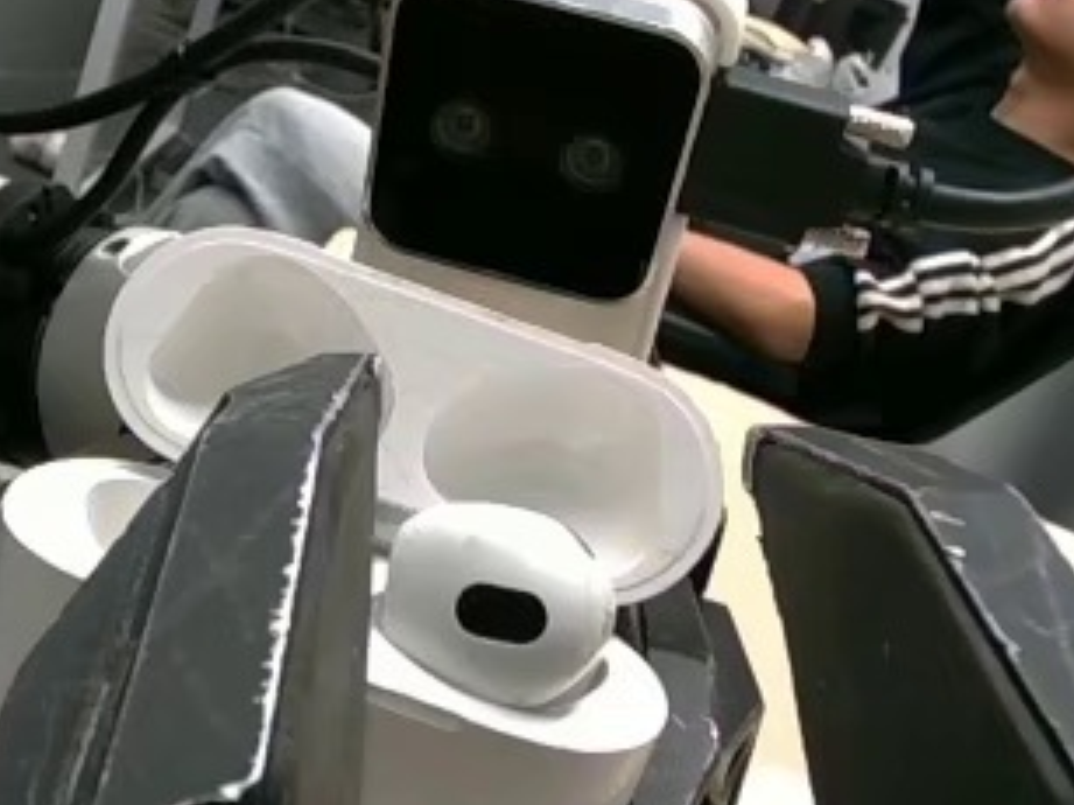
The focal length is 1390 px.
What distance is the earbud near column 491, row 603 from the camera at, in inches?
Around 4.7 inches.

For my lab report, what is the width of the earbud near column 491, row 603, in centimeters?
Probably around 2.0 centimeters.

